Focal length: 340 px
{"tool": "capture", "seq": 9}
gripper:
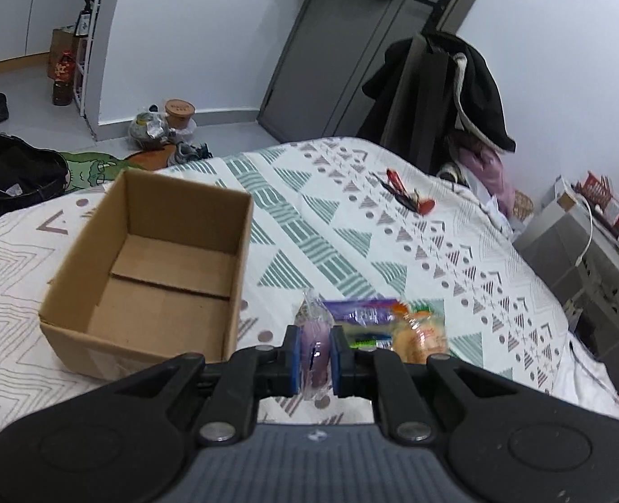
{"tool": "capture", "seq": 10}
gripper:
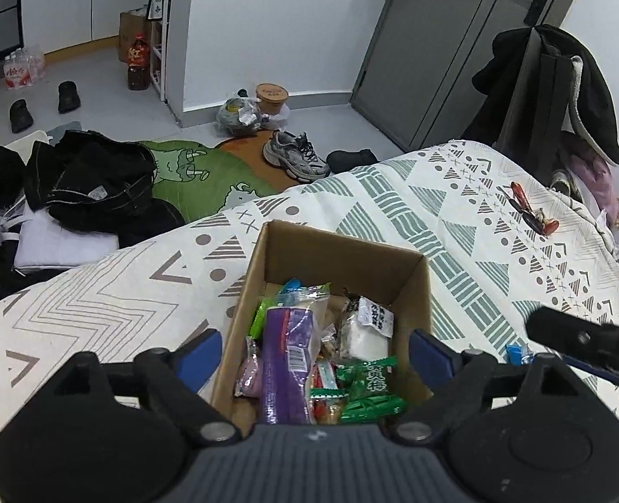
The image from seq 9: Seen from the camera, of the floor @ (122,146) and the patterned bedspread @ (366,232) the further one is the floor.
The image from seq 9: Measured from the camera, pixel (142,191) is 34 centimeters away.
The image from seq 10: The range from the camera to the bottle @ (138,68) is 127 centimeters.
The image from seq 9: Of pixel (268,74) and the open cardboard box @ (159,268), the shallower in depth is the open cardboard box @ (159,268).
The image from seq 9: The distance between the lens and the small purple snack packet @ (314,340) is 13 centimeters.
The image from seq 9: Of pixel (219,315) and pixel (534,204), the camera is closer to pixel (219,315).
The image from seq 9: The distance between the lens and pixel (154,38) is 104 centimeters.
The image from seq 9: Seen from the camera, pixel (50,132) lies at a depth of 109 centimeters.
